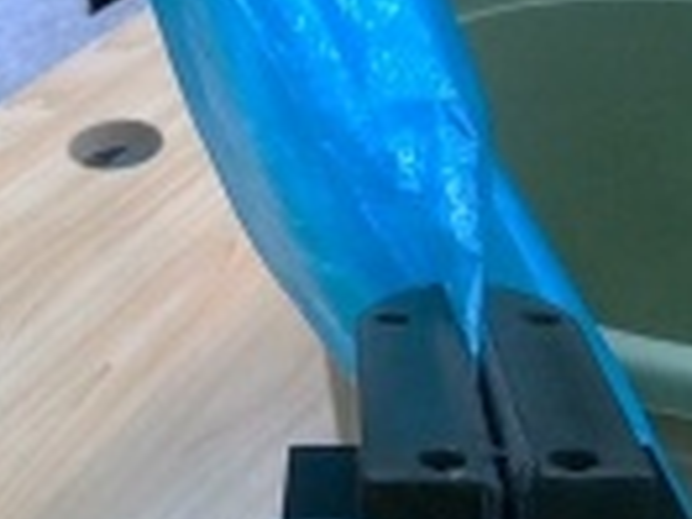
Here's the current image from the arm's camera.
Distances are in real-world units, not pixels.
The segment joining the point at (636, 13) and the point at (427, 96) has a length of 248 millimetres.
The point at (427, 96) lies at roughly 135 millimetres from the camera.
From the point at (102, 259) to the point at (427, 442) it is 469 millimetres.
